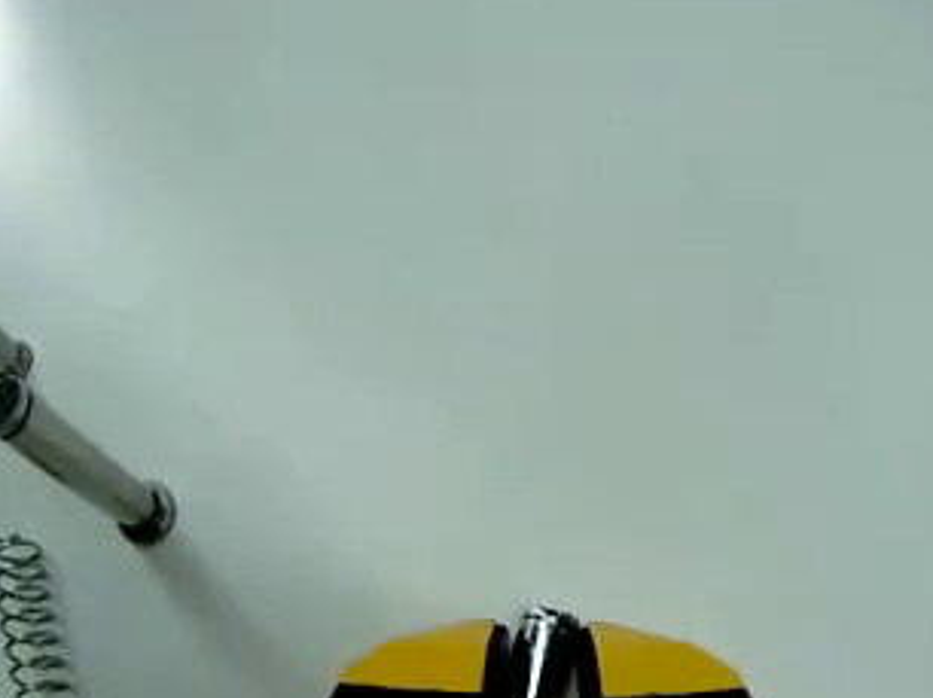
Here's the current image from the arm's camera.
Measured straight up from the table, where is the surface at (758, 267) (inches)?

0.0 inches.

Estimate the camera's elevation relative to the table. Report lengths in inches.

5.4 inches.

